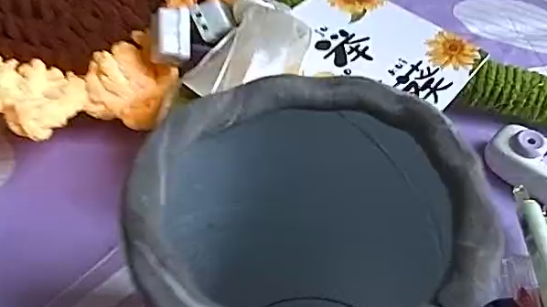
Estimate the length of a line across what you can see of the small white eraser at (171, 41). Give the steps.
True size: about 2.6 cm
Opposite edges: (171, 7), (171, 65)
Apparent size = 65 - 7 = 58 px
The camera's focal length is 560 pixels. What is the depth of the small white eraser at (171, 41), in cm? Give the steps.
Distance from the camera = focal length * true size / apparent size = 560 * 2.6 / 58 = 25.1 cm
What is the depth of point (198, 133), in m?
0.117
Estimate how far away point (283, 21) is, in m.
0.217
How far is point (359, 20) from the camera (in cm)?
25.5
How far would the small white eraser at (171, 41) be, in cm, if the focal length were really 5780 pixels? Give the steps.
Distance from the camera = focal length * true size / apparent size = 5780 * 2.6 / 58 = 259.1 cm
